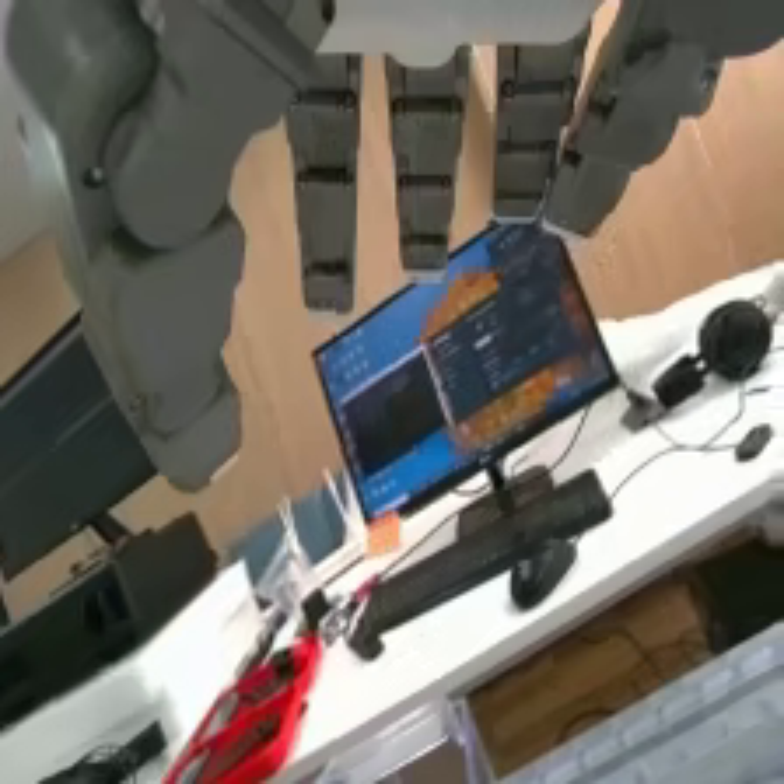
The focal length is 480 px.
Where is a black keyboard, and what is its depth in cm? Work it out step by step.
Pixel: (568, 509)
Endpoints: (350, 636), (600, 488)
Size in the image = sqrt((600 - 350)^2 + (636 - 488)^2) = 291 px
Real size ≈ 42.4 cm
Depth = focal length * real size / size in the image = 480 * 42.4 / 291 = 69.9 cm
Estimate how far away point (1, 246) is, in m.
2.64
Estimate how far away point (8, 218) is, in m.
2.50
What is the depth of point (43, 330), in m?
2.73
